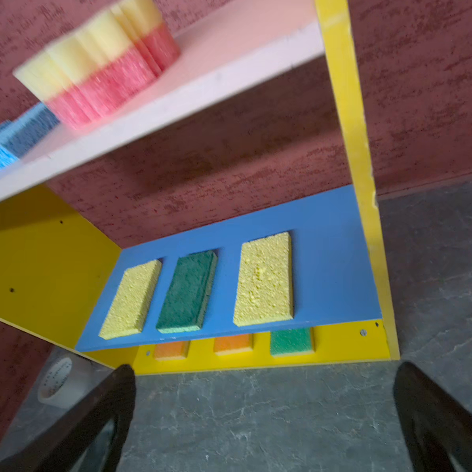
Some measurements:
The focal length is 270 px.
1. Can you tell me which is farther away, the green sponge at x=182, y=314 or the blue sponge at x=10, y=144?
the green sponge
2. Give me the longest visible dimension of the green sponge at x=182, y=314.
approximately 11.7 cm
